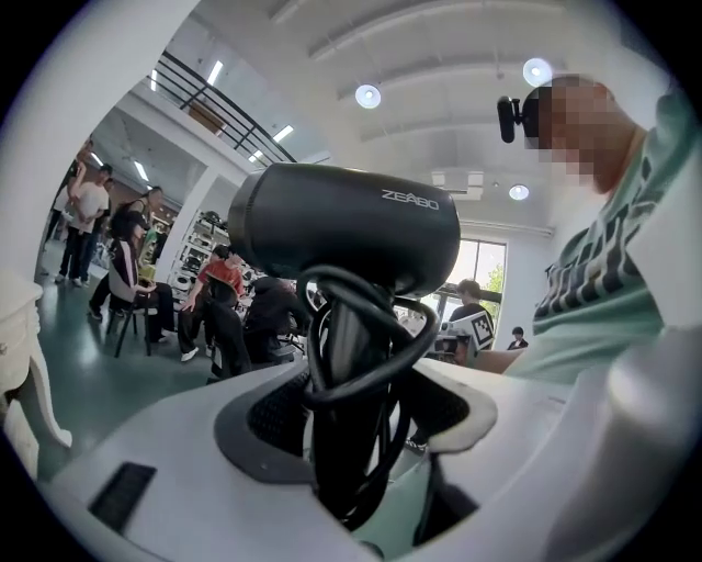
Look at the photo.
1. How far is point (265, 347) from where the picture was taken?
About 121.2 centimeters from the camera.
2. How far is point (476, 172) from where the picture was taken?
About 328.5 centimeters from the camera.
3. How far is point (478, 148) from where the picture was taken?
About 299.3 centimeters from the camera.
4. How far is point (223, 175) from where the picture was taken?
About 200.3 centimeters from the camera.
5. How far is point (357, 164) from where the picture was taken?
About 487.4 centimeters from the camera.
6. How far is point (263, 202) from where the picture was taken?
About 8.3 centimeters from the camera.
